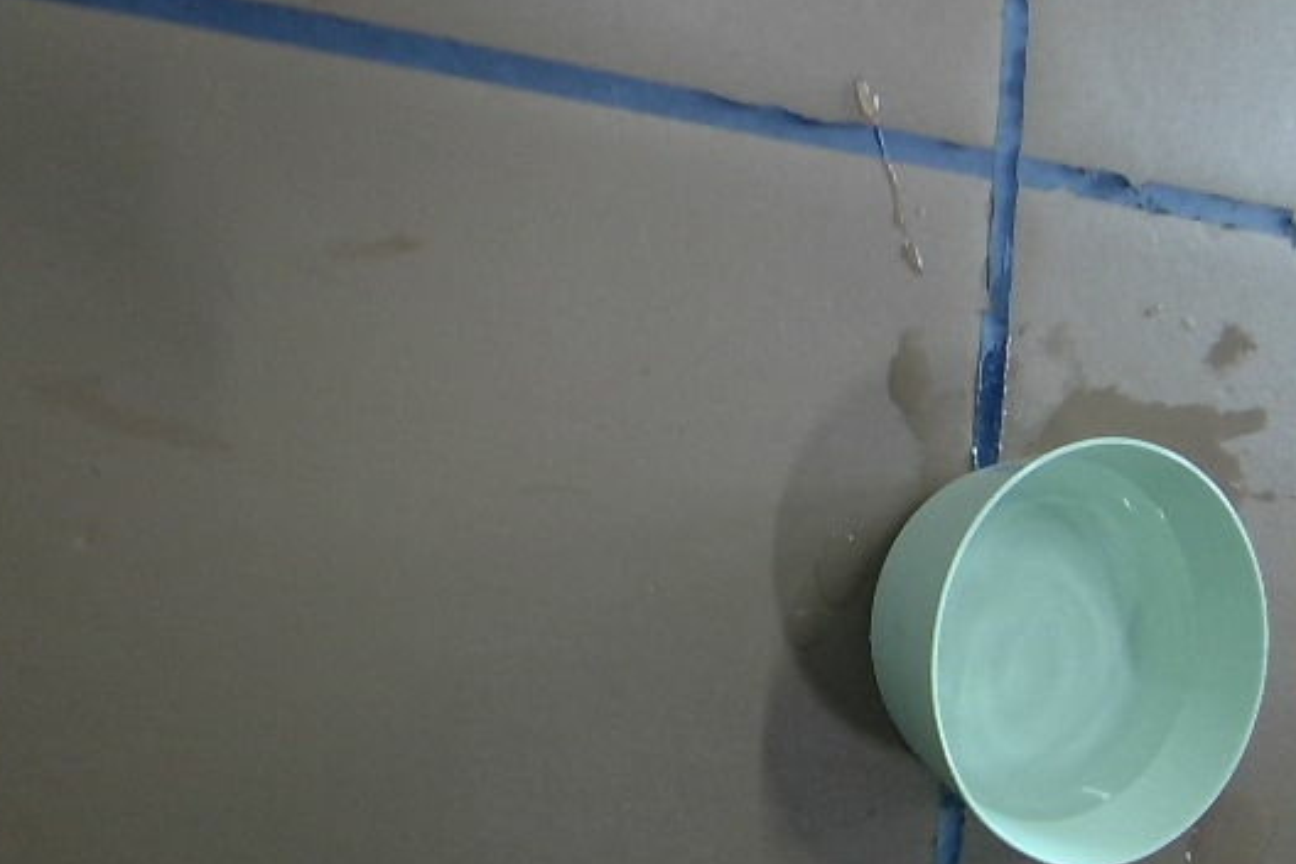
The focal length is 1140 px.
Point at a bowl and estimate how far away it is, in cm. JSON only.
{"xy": [1068, 632], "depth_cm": 35.5}
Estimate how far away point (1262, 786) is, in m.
0.393
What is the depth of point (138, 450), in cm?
27.7
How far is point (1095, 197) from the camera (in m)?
0.372
